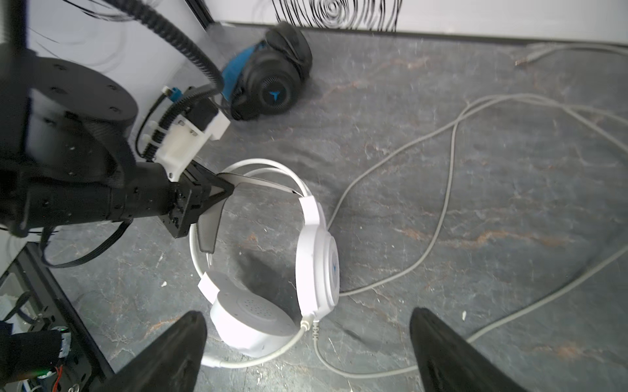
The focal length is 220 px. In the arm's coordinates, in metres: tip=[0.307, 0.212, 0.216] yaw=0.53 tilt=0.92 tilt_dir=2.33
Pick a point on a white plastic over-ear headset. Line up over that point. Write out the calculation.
White plastic over-ear headset: pixel (253, 325)
Going straight down, the gripper lands at: (351, 305)
Error right in the image ≈ -0.087 m
Error up in the image ≈ -0.015 m
Image right, in the arm's axes = (cos(yaw), sin(yaw)) = (cos(0.53), sin(0.53)) = (0.863, 0.506)
Image up, in the arm's axes = (-sin(yaw), cos(yaw)) = (-0.506, 0.863)
Move = error right · image right + error up · image up = -0.087 · (0.863, 0.506) + (-0.015) · (-0.506, 0.863) = (-0.067, -0.057) m
Goal = tip + move = (0.307, 0.212) + (-0.067, -0.057) = (0.240, 0.155) m
Length of the move = √((-0.067)² + (-0.057)²) = 0.088 m
Lined up before the move (within 0.02 m)? 0.088 ≥ 0.02, so no
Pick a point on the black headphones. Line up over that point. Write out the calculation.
Black headphones: pixel (262, 90)
Going straight down, the gripper lands at: (351, 305)
Error right in the image ≈ -0.113 m
Error up in the image ≈ 0.310 m
Image right, in the arm's axes = (cos(yaw), sin(yaw)) = (cos(0.53), sin(0.53)) = (0.863, 0.506)
Image up, in the arm's axes = (-sin(yaw), cos(yaw)) = (-0.506, 0.863)
Move = error right · image right + error up · image up = -0.113 · (0.863, 0.506) + 0.310 · (-0.506, 0.863) = (-0.254, 0.210) m
Goal = tip + move = (0.307, 0.212) + (-0.254, 0.210) = (0.053, 0.422) m
Length of the move = √((-0.254)² + 0.210²) = 0.330 m
Lined up before the move (within 0.02 m)? 0.330 ≥ 0.02, so no
